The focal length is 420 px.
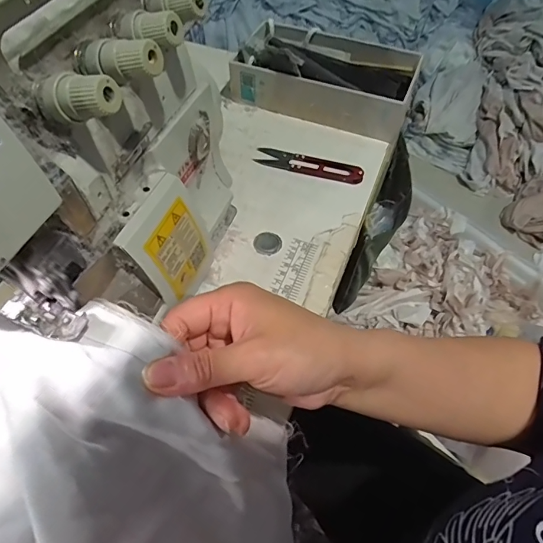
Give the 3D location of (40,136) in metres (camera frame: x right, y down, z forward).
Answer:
(-0.113, -0.066, 0.207)

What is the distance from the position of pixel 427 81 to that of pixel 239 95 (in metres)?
1.386

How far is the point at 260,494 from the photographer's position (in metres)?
0.271

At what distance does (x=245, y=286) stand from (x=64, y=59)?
6.03 inches

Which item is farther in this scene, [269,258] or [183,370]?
[269,258]

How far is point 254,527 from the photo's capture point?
0.257 meters

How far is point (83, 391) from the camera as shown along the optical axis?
0.207 m

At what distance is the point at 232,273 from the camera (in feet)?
1.253

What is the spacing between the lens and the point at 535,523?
0.233 meters

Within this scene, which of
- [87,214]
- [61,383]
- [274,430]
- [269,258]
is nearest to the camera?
[61,383]

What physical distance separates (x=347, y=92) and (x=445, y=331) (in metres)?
0.507

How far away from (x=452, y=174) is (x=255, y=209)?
1.419m

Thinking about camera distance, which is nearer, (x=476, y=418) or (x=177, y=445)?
(x=177, y=445)

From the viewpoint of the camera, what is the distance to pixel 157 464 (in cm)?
21.7

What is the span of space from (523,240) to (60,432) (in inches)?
61.58

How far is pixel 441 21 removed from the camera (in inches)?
69.45

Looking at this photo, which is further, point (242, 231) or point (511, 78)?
point (511, 78)

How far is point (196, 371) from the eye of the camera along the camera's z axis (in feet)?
0.714

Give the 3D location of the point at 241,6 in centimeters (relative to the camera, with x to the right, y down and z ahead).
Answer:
(-11.8, -105.2, 167.5)

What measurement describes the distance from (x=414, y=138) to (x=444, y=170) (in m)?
0.170

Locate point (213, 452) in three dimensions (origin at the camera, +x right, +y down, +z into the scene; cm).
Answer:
(-3.2, 9.9, 23.2)

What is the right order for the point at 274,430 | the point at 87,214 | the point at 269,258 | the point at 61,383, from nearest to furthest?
the point at 61,383
the point at 87,214
the point at 274,430
the point at 269,258

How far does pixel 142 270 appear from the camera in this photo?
0.276 meters
